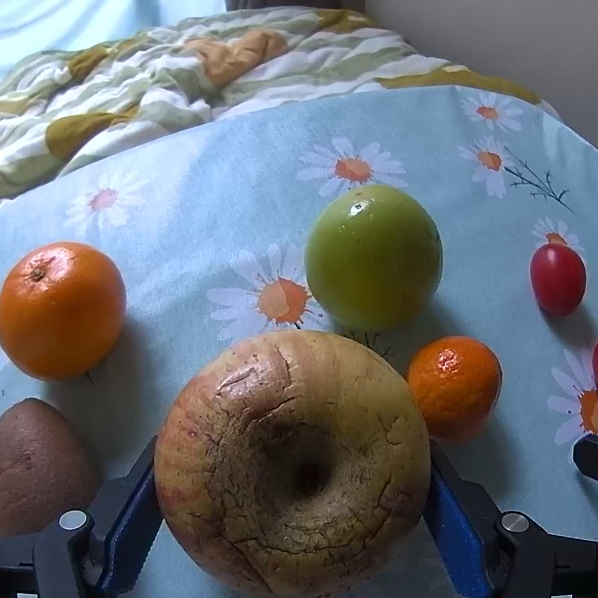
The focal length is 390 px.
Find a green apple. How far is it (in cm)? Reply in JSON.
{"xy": [375, 265], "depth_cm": 12.5}
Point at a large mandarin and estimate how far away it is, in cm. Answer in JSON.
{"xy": [61, 308], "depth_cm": 12.1}
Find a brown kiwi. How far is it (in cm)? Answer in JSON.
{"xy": [36, 467], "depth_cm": 10.1}
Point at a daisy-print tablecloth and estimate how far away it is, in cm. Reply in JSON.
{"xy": [196, 220], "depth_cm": 19.0}
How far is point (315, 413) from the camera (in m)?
0.081
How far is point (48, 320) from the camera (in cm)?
11.9
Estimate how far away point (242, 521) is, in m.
0.074
